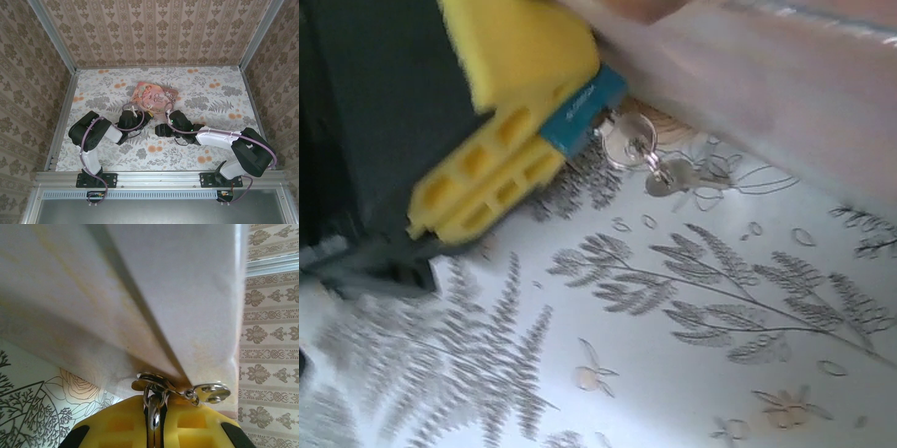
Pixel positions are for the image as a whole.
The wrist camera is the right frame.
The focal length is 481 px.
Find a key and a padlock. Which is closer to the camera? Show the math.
Key: pixel (674, 180), depth ≈ 15.9 cm
Padlock: pixel (585, 105), depth ≈ 12.2 cm
Compare the depths: 12.2 < 15.9
Closer: padlock
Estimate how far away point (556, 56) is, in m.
0.111
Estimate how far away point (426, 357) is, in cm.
21.4
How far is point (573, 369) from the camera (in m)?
0.170
